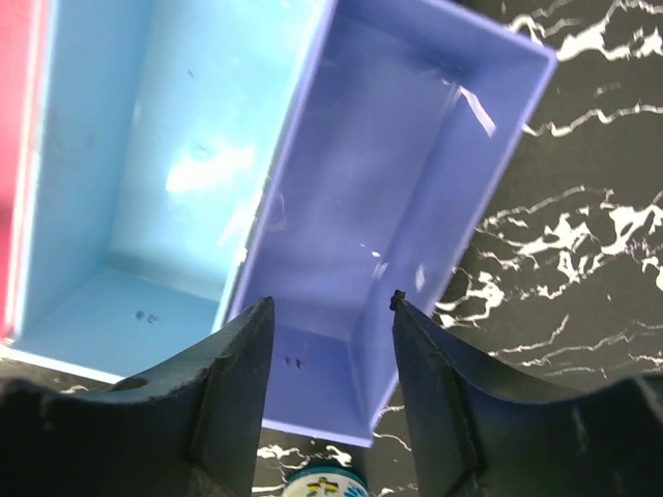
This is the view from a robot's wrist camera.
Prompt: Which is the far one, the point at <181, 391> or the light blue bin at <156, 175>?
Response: The light blue bin at <156, 175>

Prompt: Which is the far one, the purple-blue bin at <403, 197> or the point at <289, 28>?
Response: The purple-blue bin at <403, 197>

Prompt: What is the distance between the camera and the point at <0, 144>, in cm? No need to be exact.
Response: Approx. 19 cm

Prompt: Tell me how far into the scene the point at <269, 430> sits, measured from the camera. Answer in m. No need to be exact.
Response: Approx. 0.27 m

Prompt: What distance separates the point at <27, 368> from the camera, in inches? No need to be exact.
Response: Approx. 10 in

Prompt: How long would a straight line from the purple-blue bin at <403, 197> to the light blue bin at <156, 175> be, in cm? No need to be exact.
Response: Approx. 13 cm

